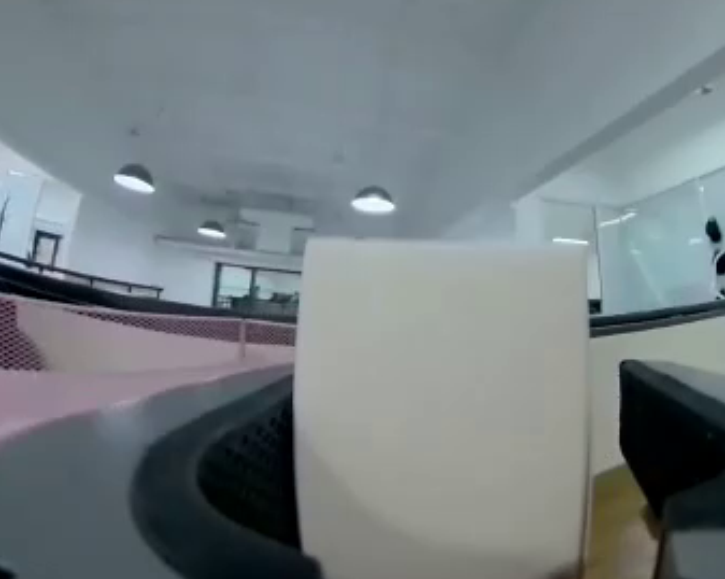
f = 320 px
the point at 349,69 depth from viewpoint: 3.29 m
closer one (the point at 411,128, the point at 254,196): the point at 411,128
distance from camera to the point at 390,227: 7.48 m
depth to the point at 708,224: 2.12 m
foreground pick, the point at 390,48 vs the point at 517,20: the point at 517,20
straight-line distance the point at 390,48 to the point at 411,128: 1.46 m
